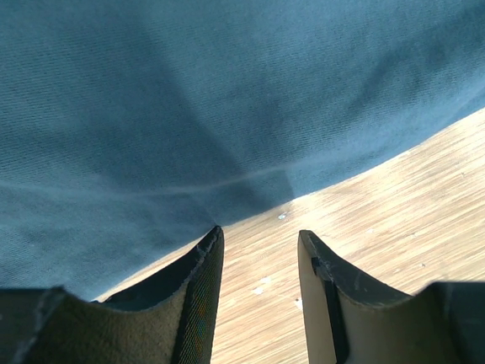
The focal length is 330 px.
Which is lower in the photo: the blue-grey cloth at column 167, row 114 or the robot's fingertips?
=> The robot's fingertips
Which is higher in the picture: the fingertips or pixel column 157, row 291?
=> The fingertips
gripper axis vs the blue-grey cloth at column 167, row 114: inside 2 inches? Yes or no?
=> No
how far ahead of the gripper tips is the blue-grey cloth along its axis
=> 0.3 inches
